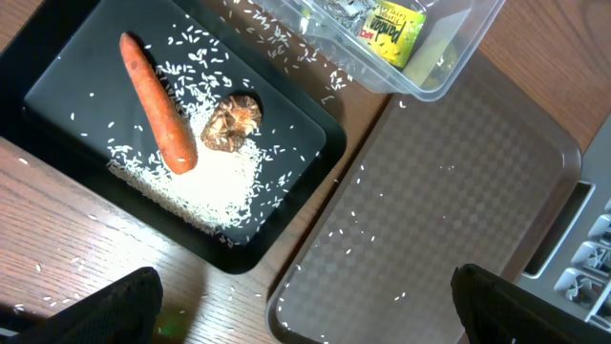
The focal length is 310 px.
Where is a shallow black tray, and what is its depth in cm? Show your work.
Position in the image: (60, 60)
Opposite edges: (112, 202), (221, 22)
Span in pixels = √((221 − 112)² + (202 − 22)²) = 210 px
Actual span ≈ 19.5 cm
Distance from the camera = focal length × actual span ÷ span in pixels = 310 × 19.5 ÷ 210 = 28.8 cm
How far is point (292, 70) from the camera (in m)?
0.327
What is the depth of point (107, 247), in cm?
31.6
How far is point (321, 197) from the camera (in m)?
0.356
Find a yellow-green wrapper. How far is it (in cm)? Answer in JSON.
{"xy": [393, 24], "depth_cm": 32.4}
